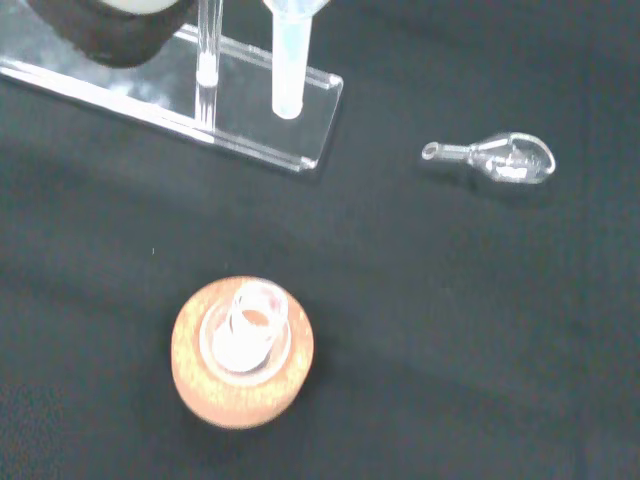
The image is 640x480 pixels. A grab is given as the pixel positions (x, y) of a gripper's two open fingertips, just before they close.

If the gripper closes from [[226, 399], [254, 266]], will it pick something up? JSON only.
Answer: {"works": true}

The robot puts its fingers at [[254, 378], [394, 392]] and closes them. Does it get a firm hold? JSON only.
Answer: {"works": false, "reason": "slips"}

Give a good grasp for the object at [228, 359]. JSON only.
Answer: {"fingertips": [[161, 308], [315, 299]]}

